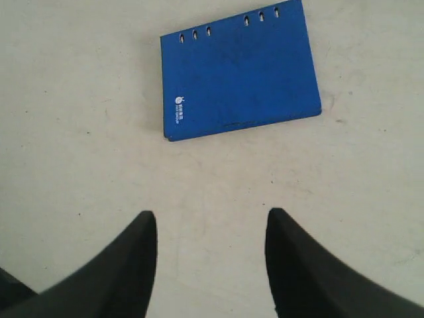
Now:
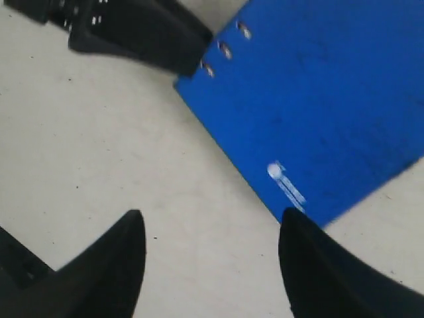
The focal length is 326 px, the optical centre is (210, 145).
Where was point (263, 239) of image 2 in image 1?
[232, 232]
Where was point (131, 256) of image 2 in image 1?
on the gripper
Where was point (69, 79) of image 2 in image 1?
[88, 132]
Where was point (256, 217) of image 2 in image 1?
[226, 217]
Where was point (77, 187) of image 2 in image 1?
[79, 214]
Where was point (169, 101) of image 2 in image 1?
[165, 142]
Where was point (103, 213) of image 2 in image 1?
[101, 232]
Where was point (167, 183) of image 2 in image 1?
[160, 201]
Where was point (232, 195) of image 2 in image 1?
[209, 203]
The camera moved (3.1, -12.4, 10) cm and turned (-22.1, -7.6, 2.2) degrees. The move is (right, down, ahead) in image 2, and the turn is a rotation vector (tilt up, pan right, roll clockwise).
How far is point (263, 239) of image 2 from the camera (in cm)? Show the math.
In image 1: (232, 232)
Lens distortion: small
Corrected for the turn = (232, 232) rotated by (22.1, 7.6, -2.2) degrees = (276, 103)
Shift in y = 103 - 239 = -136 px
Pixels from centre = 103 - 145 = -42 px
Depth = (focal length × move down - pixels from centre × move ahead) / shift = (326 × (-12.4) - (-42) × 10) / (-136) = (-4042.4 - (-420)) / (-136) = -3622.4 / (-136) = 26.6 cm
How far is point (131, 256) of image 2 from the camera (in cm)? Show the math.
In image 1: it moves with the camera, so can't triangulate
Depth ≈ 9.4 cm
